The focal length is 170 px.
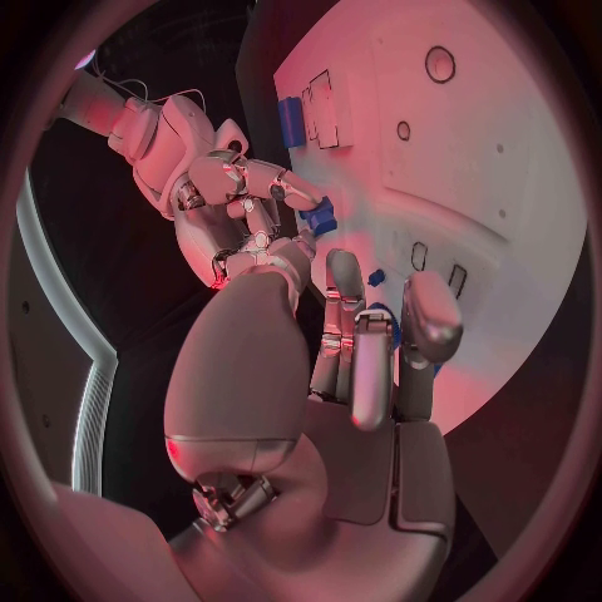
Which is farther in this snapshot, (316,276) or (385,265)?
(316,276)

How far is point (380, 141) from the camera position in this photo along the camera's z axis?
0.110 m

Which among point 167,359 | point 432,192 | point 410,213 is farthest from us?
point 167,359

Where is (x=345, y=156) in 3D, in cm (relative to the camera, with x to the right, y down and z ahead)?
(4.7, -12.9, 16.0)

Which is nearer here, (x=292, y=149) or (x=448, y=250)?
(x=448, y=250)

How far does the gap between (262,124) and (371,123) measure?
1.063ft

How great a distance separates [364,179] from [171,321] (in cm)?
135.3

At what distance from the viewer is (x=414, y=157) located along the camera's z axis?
0.298 feet

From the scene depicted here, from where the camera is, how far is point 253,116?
333mm

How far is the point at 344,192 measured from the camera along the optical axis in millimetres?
190

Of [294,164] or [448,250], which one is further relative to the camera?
[294,164]

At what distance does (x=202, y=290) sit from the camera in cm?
111.6

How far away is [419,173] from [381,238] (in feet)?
0.227

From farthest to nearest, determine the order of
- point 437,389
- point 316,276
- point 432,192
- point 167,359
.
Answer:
point 167,359, point 316,276, point 437,389, point 432,192

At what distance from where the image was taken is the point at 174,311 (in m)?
1.067

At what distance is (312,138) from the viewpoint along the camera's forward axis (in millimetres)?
176

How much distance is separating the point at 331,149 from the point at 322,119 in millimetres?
36

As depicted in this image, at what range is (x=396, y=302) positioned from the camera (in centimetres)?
18.1

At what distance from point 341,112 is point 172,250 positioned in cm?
116.9

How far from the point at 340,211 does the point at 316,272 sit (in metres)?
0.184

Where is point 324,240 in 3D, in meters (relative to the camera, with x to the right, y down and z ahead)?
(0.034, -0.078, 0.266)

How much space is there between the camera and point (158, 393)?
68.4cm

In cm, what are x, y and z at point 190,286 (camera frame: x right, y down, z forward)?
(-82.0, -8.4, 108.2)
